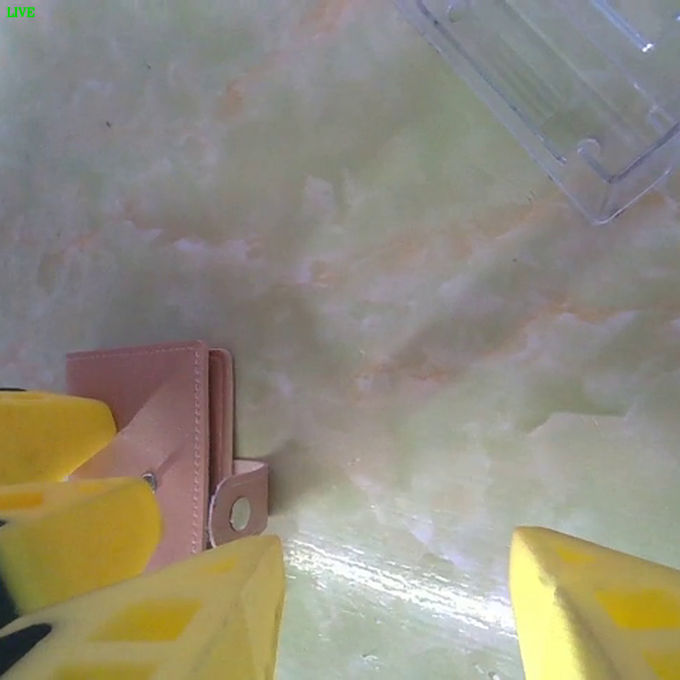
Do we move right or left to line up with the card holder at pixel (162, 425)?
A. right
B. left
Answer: B
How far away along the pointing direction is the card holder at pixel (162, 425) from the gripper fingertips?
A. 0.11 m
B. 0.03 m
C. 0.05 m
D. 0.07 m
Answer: A
